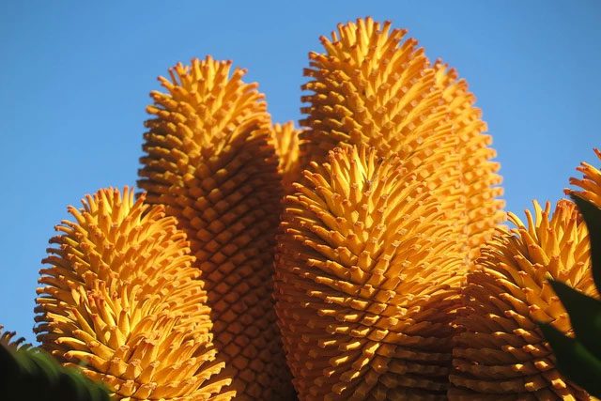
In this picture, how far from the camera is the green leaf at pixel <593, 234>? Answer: 1.42 m
